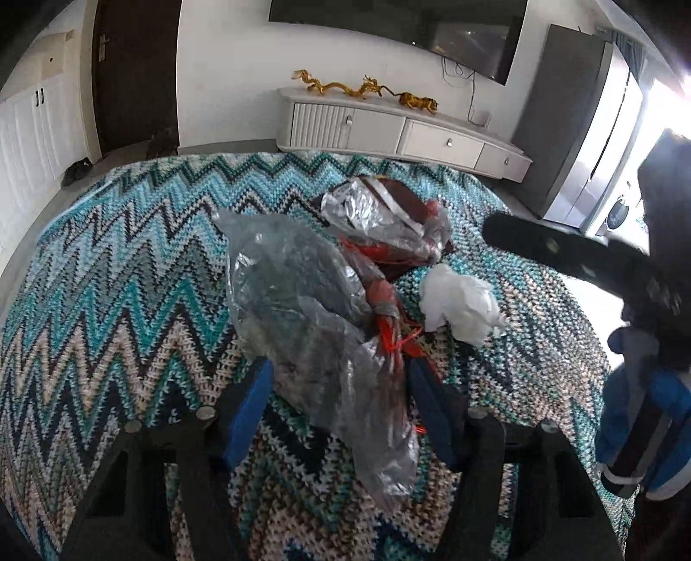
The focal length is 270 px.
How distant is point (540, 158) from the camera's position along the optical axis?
1405 mm

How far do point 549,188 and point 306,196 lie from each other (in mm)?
2071

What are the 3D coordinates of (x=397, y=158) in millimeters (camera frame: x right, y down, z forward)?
(311, -743, 1329)

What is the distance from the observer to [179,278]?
0.512ft

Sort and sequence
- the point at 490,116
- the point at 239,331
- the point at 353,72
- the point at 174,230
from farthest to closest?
1. the point at 490,116
2. the point at 353,72
3. the point at 174,230
4. the point at 239,331

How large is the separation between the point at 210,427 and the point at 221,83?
157.3cm

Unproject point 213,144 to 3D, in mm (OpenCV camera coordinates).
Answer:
(-747, -855, 1249)

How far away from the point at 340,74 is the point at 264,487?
161.7cm

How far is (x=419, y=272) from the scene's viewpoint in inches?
7.74

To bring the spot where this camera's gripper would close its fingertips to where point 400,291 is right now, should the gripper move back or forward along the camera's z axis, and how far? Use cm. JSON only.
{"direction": "forward", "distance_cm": 5.0}

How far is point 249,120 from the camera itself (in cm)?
119.4

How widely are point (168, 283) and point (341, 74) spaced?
4.958ft

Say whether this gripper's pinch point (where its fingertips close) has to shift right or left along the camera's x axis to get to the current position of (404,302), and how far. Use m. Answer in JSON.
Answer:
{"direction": "right", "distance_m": 0.042}

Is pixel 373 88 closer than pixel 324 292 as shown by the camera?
No

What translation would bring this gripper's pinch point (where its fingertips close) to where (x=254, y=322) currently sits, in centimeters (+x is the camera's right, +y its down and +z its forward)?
(-5.0, -1.7, 1.4)

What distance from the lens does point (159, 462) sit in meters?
0.055

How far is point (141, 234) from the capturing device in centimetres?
17.5

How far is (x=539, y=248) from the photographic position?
3.62 inches

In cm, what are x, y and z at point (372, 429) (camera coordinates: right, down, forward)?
(1.4, 6.0, 10.4)

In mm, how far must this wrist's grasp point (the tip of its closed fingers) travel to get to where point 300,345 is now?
26

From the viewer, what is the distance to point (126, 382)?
0.103 meters

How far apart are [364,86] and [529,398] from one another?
153.1 cm

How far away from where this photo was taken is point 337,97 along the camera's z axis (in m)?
1.040

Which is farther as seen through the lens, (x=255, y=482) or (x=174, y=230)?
(x=174, y=230)

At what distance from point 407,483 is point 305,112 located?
1309 mm

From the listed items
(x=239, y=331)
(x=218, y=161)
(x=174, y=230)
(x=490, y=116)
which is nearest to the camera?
(x=239, y=331)
